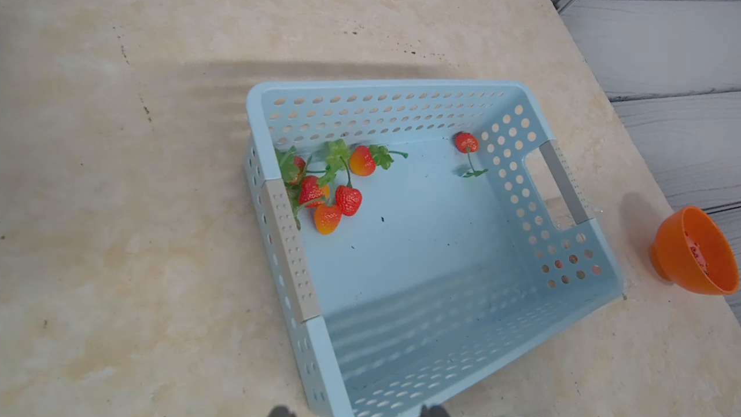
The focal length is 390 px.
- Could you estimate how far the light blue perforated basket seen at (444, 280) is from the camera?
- approximately 13.9 inches
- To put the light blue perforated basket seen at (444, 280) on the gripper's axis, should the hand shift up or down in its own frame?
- down
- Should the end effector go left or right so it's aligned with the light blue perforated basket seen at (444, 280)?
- right
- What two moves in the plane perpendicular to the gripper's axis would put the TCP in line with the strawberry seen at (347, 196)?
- right by 0.2 inches, down by 2.3 inches
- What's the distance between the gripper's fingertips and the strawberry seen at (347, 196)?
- approximately 9.0 inches
